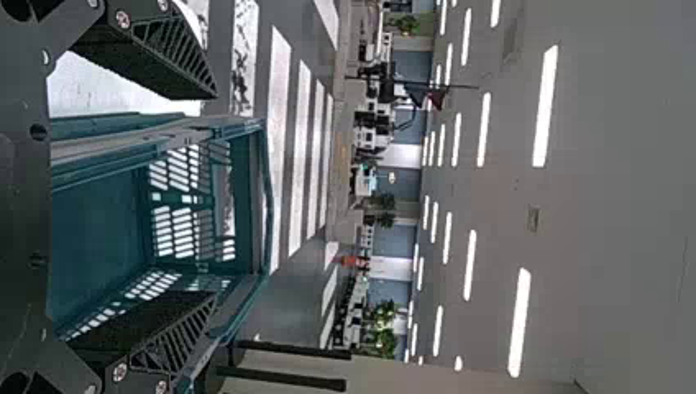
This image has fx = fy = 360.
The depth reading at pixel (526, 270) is 3.97 metres.
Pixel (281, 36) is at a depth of 3.21 metres.
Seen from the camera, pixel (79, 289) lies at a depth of 0.35 metres.
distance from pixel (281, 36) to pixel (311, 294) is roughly 3.92 metres
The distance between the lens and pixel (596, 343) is 2.62 metres.
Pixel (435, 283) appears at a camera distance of 9.33 metres.
